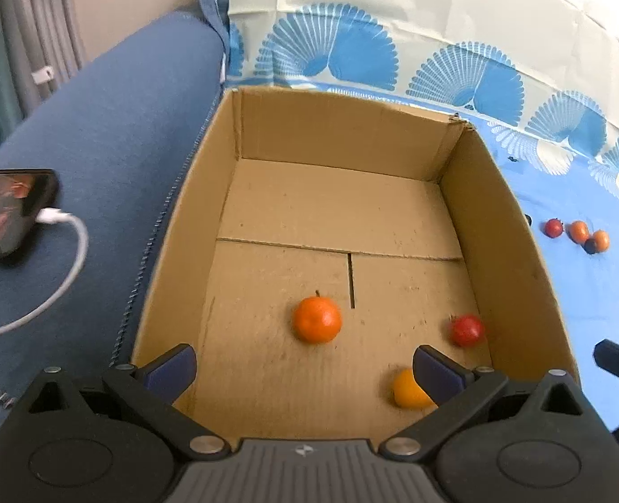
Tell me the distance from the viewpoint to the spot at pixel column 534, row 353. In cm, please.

Maybe 21.1 centimeters.

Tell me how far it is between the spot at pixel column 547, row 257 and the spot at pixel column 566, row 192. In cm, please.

21.8 centimeters

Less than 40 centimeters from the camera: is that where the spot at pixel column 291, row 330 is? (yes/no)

Yes

